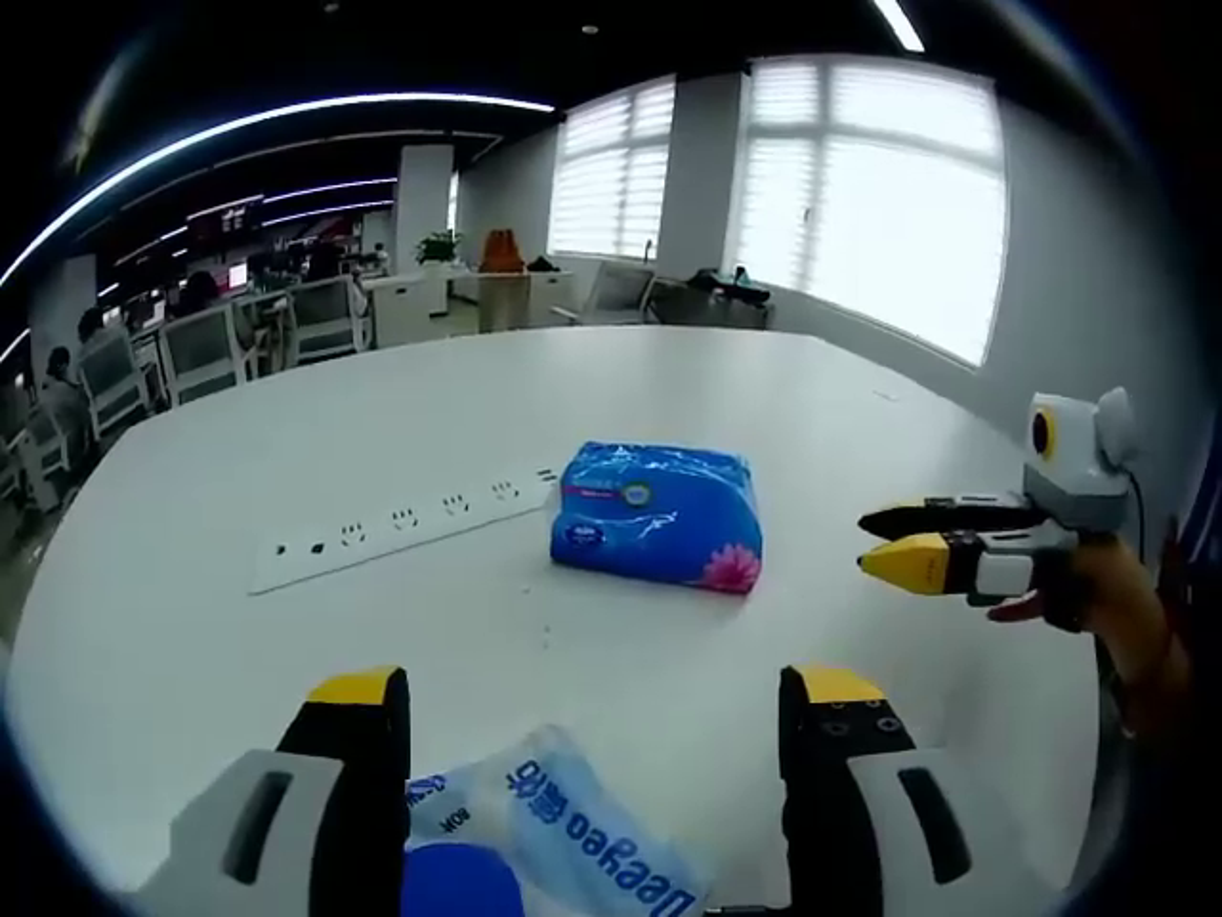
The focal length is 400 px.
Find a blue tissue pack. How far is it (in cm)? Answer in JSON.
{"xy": [663, 514], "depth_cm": 25.0}
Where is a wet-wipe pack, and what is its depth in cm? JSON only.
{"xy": [524, 822], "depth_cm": 11.6}
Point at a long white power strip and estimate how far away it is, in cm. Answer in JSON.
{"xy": [298, 554], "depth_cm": 23.0}
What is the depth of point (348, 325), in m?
2.15
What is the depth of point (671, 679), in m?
0.20
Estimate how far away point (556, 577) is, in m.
0.25
